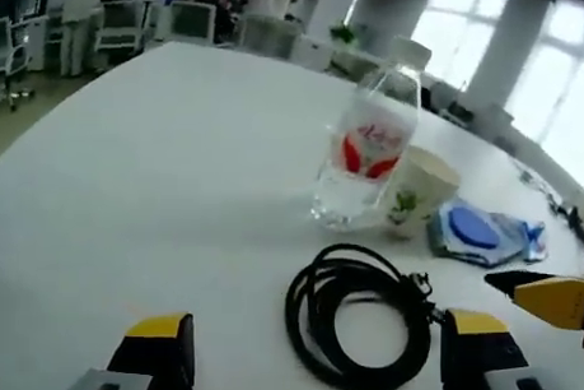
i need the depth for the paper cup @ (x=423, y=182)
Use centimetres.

It's roughly 23.0 centimetres from the lens.

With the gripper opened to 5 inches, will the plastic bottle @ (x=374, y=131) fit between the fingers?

yes

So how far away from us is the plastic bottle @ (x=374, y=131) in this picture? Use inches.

The depth is 7.4 inches.

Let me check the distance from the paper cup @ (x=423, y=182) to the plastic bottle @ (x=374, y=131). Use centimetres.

The distance is about 7.7 centimetres.

